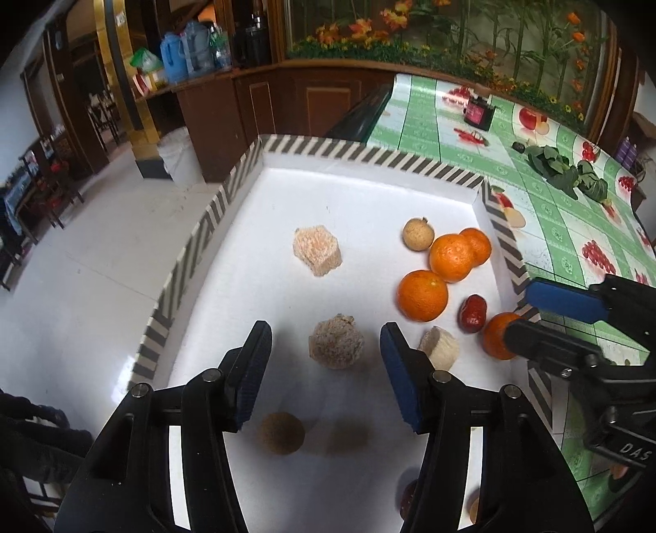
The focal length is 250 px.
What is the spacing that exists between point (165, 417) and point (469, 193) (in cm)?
27.8

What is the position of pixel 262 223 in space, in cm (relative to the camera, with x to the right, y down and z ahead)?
(-4.9, -3.5, 19.0)

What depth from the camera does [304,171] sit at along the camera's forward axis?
22.8 centimetres

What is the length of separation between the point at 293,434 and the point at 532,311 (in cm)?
16.0

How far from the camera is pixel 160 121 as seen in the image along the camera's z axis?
1283 mm

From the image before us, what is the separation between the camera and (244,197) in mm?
203

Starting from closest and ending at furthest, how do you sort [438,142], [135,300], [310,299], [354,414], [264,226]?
[354,414]
[310,299]
[264,226]
[438,142]
[135,300]

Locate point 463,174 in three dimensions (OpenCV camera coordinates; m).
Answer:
(0.131, -0.089, 0.203)

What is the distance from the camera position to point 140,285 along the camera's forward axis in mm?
1067

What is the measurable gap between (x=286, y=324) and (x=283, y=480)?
9.2 centimetres

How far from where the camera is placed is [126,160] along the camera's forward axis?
204.9cm

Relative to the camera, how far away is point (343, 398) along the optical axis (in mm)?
124

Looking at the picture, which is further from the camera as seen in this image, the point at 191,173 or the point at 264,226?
the point at 191,173

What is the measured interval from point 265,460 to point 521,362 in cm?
16.5

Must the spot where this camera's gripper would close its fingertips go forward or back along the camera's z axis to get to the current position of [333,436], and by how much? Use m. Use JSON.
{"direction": "back", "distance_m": 0.019}

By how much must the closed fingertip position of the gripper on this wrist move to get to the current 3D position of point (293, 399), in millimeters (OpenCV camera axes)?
(-17, 36, -9)

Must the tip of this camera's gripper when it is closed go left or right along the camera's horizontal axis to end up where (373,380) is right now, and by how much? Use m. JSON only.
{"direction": "right", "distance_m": 0.027}

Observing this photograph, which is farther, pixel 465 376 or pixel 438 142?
pixel 438 142

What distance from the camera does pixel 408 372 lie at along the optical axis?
80mm

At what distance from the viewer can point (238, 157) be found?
52.19 inches

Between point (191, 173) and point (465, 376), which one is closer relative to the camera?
point (465, 376)

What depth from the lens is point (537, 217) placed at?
222 mm

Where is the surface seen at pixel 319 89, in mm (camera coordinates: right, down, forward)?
(-29, -898, 1041)

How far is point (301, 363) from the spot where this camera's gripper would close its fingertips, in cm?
2.3

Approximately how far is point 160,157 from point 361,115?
175.7cm

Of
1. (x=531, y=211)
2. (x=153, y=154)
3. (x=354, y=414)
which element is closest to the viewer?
(x=354, y=414)

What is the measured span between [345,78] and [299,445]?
1321 millimetres
